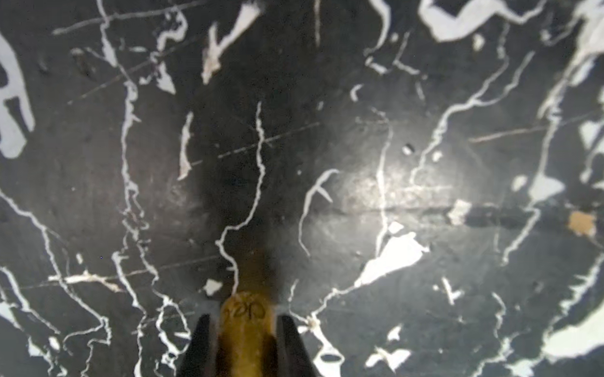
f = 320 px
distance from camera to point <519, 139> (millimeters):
87
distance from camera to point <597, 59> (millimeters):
79
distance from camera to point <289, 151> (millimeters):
83
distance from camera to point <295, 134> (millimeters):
80
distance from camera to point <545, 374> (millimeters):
134
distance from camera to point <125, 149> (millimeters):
78
